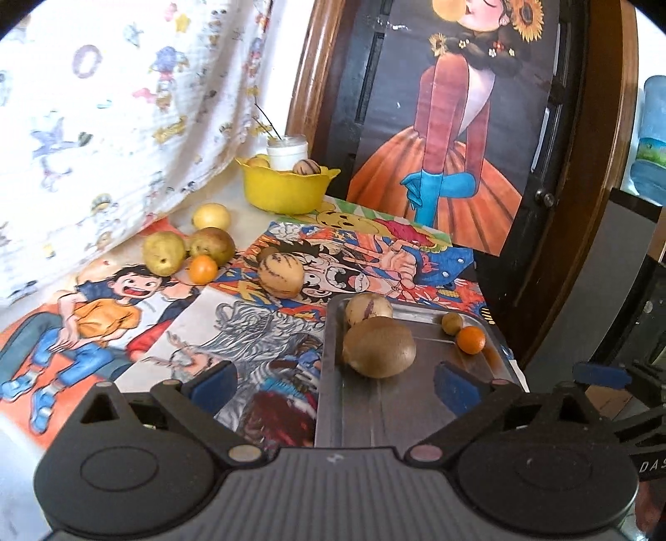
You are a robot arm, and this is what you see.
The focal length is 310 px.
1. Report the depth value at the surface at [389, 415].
Around 234 mm
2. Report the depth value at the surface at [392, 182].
Around 935 mm
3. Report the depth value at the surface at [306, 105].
Around 649 mm
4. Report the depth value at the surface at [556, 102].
Around 724 mm
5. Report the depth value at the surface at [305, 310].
Around 340 mm
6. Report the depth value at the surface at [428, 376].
Around 282 mm
